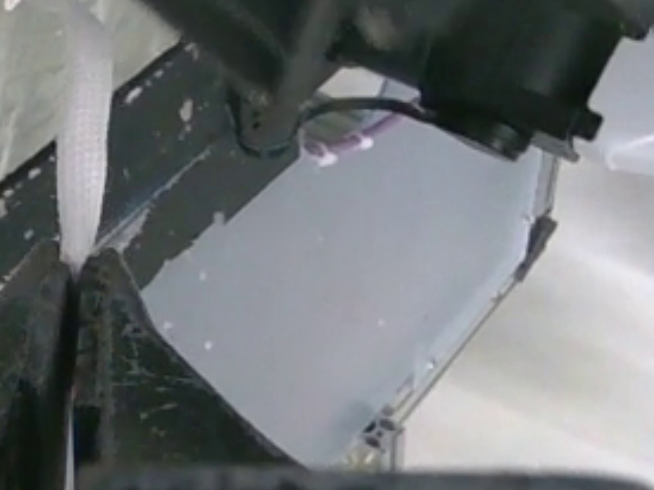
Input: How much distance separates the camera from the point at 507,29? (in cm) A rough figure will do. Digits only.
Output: 47
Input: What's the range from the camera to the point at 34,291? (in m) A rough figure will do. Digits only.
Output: 0.12
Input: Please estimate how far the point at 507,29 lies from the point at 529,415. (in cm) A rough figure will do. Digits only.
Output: 117
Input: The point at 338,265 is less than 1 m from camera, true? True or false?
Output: true
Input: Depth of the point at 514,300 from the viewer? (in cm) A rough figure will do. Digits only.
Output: 139
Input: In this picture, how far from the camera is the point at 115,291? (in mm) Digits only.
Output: 117
